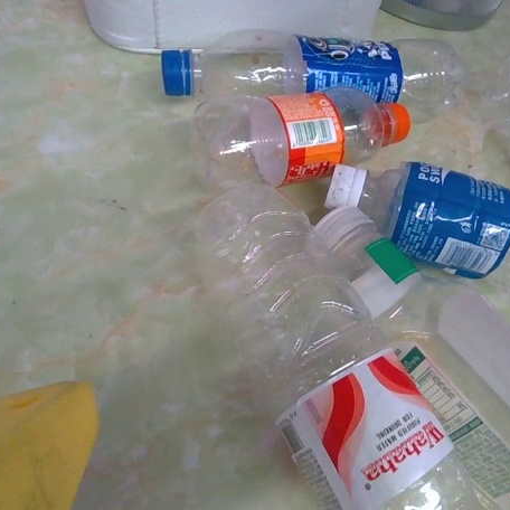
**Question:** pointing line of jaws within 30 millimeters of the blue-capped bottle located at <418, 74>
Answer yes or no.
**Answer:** No.

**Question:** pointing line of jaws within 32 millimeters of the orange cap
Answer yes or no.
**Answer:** No.

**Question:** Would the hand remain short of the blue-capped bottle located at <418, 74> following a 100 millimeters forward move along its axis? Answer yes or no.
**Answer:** Yes.

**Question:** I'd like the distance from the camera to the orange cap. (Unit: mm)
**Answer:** Roughly 319 millimeters.

